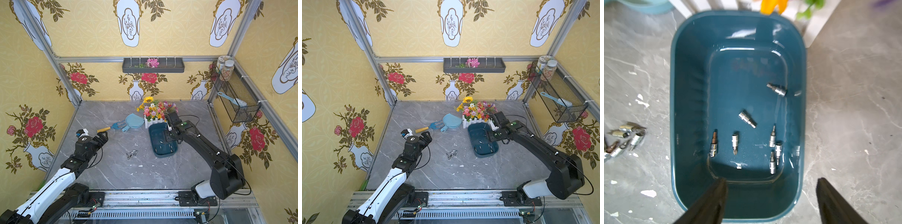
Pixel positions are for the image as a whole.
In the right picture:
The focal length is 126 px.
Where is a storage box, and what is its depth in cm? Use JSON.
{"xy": [689, 97], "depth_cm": 18.1}
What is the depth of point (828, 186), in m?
0.082
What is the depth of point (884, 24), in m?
0.223
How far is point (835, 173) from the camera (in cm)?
23.1
